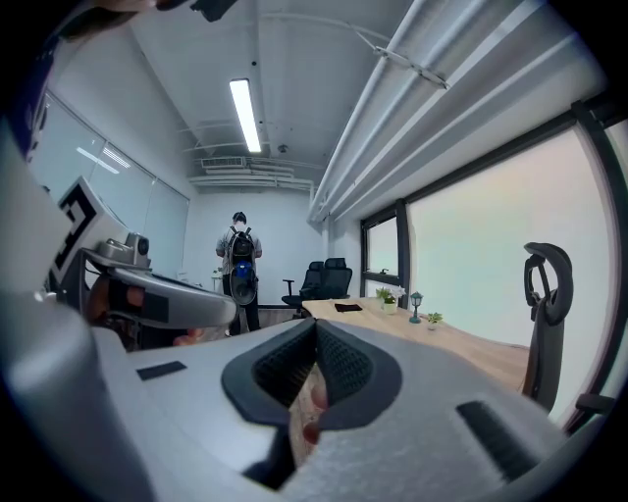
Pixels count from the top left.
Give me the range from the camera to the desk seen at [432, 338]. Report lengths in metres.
Its depth is about 0.53m.
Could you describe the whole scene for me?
A wide, round-edged view looks past a silver-grey gripper with black ribbed jaws into a white-walled office. On the right, a wooden desk with small green plants and a little lantern stands by large frosted-looking windows, with dark office chairs nearby. Someone with a backpack stands facing away near the back wall, under exposed pipes and a bright ceiling light.
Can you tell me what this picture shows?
It is a fisheye view from a gripper in an office, with a person wearing a backpack standing at the far end of the room.
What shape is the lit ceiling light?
A long, thin rectangle
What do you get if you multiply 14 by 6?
84
